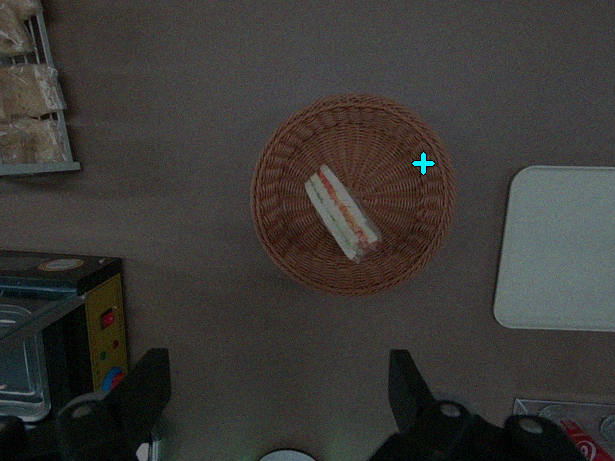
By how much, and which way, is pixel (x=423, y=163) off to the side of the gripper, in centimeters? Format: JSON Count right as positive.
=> {"right_cm": 18.0}
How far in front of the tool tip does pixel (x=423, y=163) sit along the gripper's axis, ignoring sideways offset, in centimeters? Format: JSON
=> {"answer_cm": 40.0}
